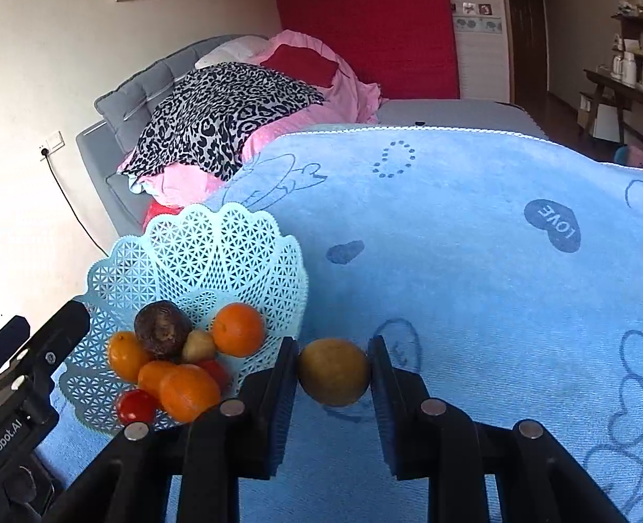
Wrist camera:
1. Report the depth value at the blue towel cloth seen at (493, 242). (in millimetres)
About 261 millimetres.
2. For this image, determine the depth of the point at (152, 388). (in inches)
About 7.2 inches.
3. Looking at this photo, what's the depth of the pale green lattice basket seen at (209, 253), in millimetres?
About 289 millimetres.
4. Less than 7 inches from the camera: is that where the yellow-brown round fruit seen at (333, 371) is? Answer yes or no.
Yes.
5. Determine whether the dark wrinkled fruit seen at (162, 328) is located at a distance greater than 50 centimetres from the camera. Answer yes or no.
No.
